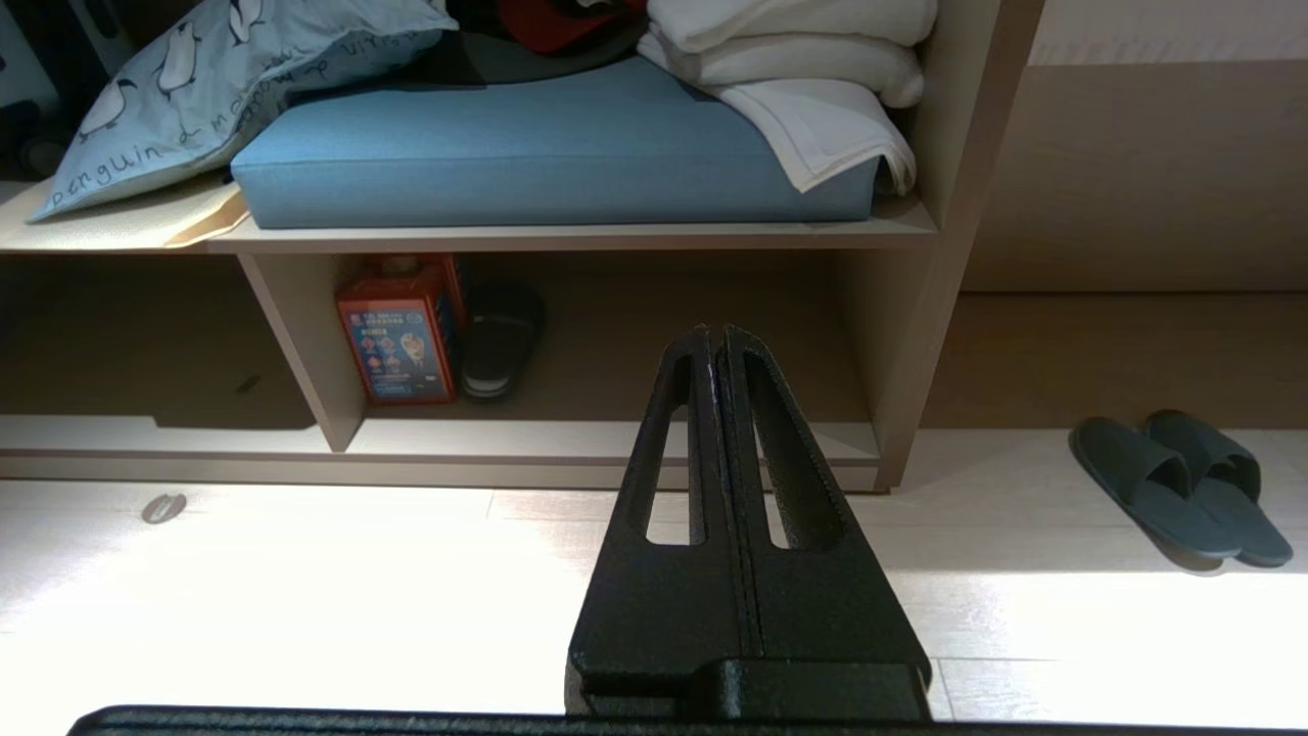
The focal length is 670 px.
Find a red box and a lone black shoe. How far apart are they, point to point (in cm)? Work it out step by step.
Red box: pixel (398, 333), depth ≈ 97.3 cm
Lone black shoe: pixel (502, 343), depth ≈ 106.5 cm
Difference in the image plane ≈ 13.2 cm
Depth difference = 106.5 − 97.3 = 9.2 cm
Straight-line distance = √(difference in the image plane² + depth difference²) = √(13.2² + 9.2²) = 16.1 cm
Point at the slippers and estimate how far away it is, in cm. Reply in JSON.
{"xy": [1176, 488], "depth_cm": 93.3}
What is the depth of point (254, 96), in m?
0.79
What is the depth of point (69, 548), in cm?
95.1
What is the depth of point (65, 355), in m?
1.17
